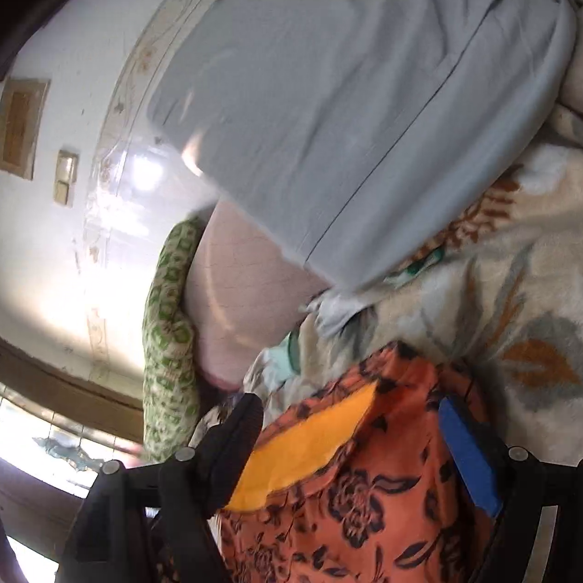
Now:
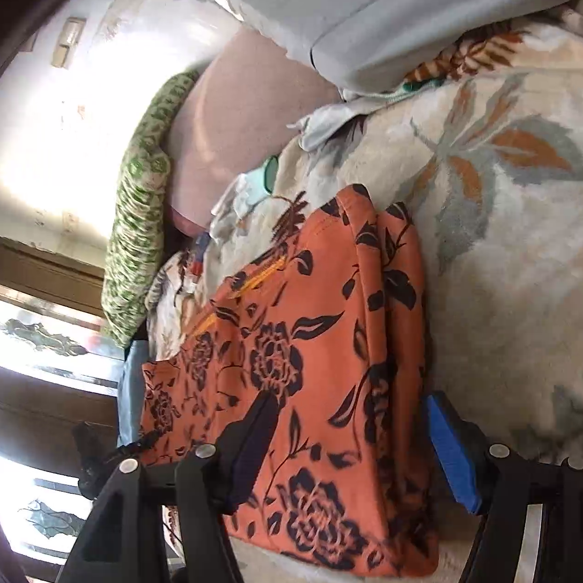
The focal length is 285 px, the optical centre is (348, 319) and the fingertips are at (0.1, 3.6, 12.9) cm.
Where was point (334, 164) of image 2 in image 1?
[354, 357]
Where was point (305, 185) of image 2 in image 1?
[330, 375]
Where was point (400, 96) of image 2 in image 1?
[404, 280]
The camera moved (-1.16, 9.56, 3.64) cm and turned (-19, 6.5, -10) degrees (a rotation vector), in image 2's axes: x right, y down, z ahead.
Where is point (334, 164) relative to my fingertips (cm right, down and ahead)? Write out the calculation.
Same point in image 1: (354, 357)
Lens distortion: too large to triangulate
Estimated depth ≈ 25.3 cm
Right of the camera ≈ -1.4 cm
Down from the camera ≈ -15.4 cm
From the fingertips = (right, down, depth) - fingertips = (-1.4, -15.4, 25.3) - (0.1, 3.6, 12.9) = (-1.5, -19.0, 12.4) cm
If I closed now, would that point be between the fingertips? no
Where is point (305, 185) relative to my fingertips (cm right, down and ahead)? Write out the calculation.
Same point in image 1: (330, 375)
Lens distortion: too large to triangulate
Estimated depth ≈ 28.1 cm
Right of the camera ≈ -4.7 cm
Down from the camera ≈ -14.5 cm
From the fingertips = (right, down, depth) - fingertips = (-4.7, -14.5, 28.1) - (0.1, 3.6, 12.9) = (-4.8, -18.1, 15.2) cm
If I closed now, would that point be between the fingertips? no
